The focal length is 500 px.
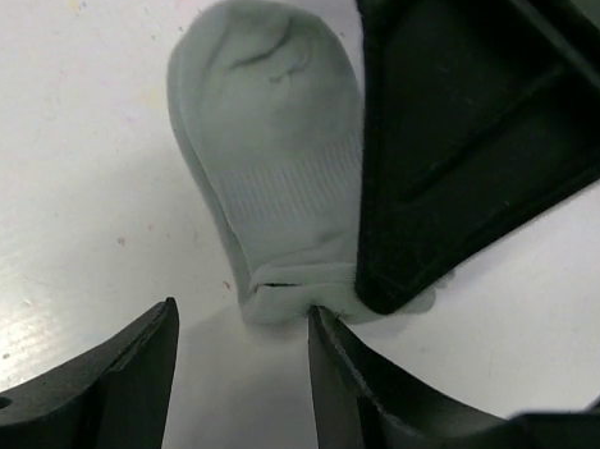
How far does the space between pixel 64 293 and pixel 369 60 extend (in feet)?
0.422

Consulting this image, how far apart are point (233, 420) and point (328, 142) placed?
0.119 m

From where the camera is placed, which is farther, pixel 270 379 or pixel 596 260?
pixel 596 260

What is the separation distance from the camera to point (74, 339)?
0.168 meters

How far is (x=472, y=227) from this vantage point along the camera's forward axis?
0.133 meters

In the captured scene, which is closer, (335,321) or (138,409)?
(138,409)

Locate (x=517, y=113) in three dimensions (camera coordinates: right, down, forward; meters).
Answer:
(0.050, -0.025, 0.120)

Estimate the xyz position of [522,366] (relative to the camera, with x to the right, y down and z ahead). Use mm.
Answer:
(98, 63, 223)

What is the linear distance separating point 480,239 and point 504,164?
20 millimetres

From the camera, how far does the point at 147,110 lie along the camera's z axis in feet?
0.670

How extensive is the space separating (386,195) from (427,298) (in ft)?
0.308

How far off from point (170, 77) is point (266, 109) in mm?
43

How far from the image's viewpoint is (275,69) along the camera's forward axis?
0.221 metres

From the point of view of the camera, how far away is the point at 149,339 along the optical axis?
0.108 metres

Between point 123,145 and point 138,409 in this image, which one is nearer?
point 138,409

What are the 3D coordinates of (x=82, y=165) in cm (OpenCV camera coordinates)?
(-8.4, -2.3, 18.9)

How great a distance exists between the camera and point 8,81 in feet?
0.622

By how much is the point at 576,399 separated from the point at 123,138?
0.226m

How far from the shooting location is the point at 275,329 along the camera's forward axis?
19.3cm

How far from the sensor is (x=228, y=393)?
0.588 feet

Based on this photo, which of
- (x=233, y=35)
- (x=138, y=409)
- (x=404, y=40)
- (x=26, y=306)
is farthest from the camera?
(x=233, y=35)

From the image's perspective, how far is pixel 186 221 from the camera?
195mm

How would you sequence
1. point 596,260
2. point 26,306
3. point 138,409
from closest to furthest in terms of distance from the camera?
1. point 138,409
2. point 26,306
3. point 596,260
